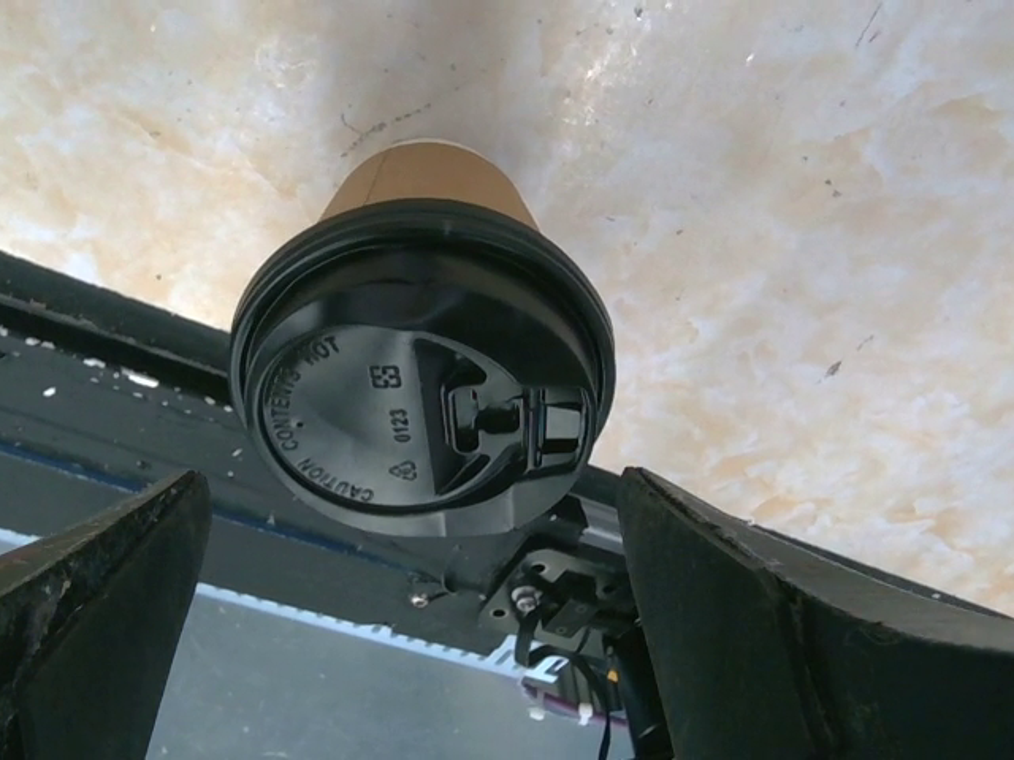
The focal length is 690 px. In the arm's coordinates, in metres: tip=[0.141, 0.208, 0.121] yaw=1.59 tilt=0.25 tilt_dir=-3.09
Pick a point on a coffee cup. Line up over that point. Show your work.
Coffee cup: at (431, 174)
Where the gripper would land: (414, 453)
Error right in the image: about 0.003 m
Error up in the image: about 0.046 m
Image right, in the arm's axes = (cos(yaw), sin(yaw)) = (cos(1.59), sin(1.59)) = (-0.019, 1.000)
Image up, in the arm's axes = (-sin(yaw), cos(yaw)) = (-1.000, -0.019)
Move = error right * image right + error up * image up = 0.003 * (-0.019, 1.000) + 0.046 * (-1.000, -0.019) = (-0.046, 0.002) m
Goal = tip + move = (0.141, 0.208) + (-0.046, 0.002) = (0.095, 0.210) m
Distance to move = sqrt((-0.046)^2 + 0.002^2) = 0.046 m
Lined up before moving (within 0.02 m)? 0.046 >= 0.02, so no
